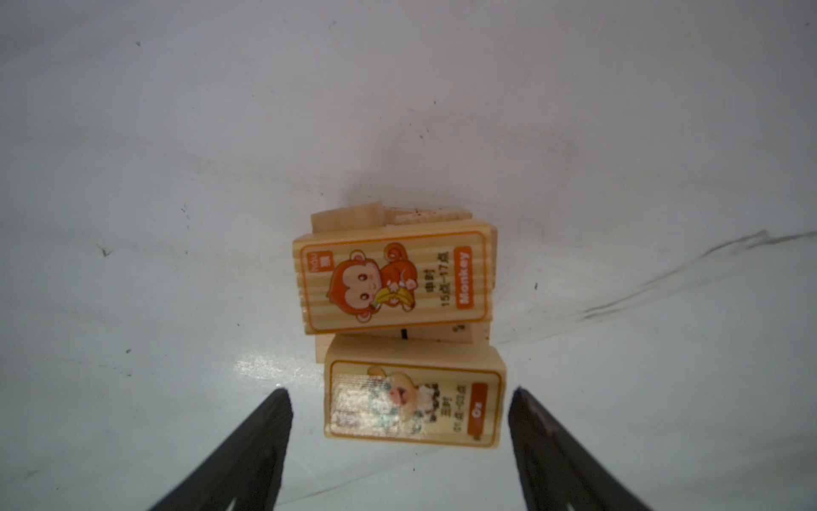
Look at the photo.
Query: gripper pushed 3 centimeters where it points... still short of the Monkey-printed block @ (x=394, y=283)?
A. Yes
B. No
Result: B.
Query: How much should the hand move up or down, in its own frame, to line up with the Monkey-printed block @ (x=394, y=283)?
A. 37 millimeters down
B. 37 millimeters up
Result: B.
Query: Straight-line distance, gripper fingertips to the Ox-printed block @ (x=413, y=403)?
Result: 6 millimeters
